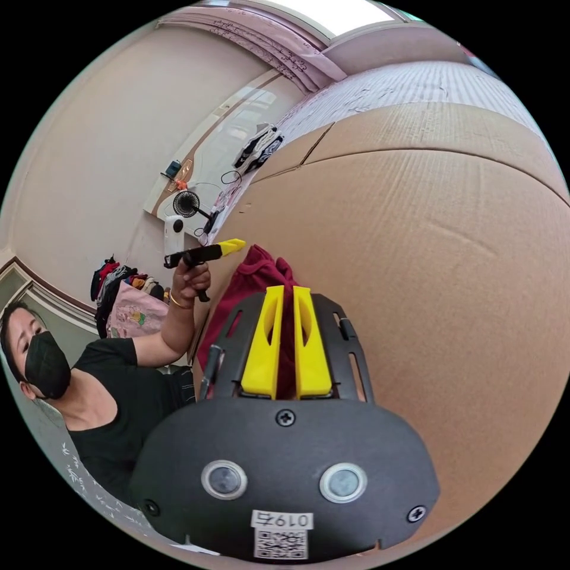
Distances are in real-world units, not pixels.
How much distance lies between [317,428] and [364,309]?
0.187 metres

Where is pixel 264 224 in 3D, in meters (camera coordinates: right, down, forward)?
(-0.073, -0.219, 0.536)

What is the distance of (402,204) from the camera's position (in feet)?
0.670

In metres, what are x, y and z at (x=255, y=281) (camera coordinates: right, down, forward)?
(-0.063, -0.017, 0.340)

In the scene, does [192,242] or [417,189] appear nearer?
[417,189]

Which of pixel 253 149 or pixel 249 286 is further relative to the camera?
pixel 253 149

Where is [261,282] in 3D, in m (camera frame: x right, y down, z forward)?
(-0.048, -0.013, 0.325)

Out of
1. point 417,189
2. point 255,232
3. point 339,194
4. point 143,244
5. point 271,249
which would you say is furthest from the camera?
point 143,244

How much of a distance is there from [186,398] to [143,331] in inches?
52.77

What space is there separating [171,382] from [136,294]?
1.294 m

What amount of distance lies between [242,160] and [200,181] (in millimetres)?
582

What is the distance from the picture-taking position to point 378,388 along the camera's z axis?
0.493 ft

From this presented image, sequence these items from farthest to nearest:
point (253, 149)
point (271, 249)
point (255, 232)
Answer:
point (253, 149)
point (255, 232)
point (271, 249)

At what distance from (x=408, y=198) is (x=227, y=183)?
69.39 inches

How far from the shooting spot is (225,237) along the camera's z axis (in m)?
0.855

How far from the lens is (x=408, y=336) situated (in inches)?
5.92

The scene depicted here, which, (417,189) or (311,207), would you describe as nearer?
(417,189)

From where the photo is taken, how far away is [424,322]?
0.466ft

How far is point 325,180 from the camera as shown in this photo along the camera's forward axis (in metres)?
0.381

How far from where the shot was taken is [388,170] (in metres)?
0.241

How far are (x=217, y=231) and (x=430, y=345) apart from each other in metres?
1.284

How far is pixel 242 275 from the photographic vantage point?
38.4 cm

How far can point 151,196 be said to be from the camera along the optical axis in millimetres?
1313
